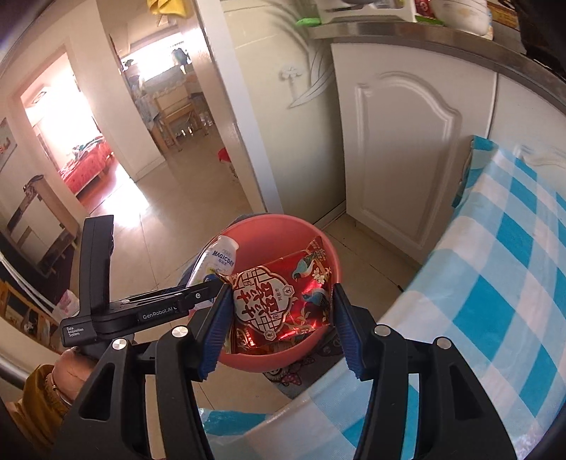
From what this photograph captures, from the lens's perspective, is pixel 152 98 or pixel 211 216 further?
pixel 152 98

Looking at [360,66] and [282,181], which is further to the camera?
[282,181]

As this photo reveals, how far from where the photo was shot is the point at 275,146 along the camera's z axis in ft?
1.97

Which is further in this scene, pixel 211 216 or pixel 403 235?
pixel 211 216

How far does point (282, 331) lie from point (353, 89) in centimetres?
57.1

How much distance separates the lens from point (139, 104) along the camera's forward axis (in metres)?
1.60

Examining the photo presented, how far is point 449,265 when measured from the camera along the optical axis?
0.478 ft

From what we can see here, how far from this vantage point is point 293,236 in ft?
1.15

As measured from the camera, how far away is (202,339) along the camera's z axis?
0.235ft

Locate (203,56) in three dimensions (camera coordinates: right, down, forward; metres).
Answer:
(-0.193, -0.426, 0.363)

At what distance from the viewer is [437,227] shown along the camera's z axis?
1.631 feet

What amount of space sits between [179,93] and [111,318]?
2437 millimetres

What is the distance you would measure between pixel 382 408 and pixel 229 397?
77.0 centimetres

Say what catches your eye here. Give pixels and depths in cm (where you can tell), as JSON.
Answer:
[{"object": "blue-and-white checked cloth", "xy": [495, 265]}, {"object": "bottle", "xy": [219, 258]}, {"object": "red snack packet", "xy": [283, 297], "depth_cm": 10.4}]

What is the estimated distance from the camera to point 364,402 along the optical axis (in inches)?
4.08

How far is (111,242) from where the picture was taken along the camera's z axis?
14.1 centimetres

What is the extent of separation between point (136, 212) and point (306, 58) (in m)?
1.72

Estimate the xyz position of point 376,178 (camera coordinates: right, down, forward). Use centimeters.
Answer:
(27.5, -16.6, 59.7)
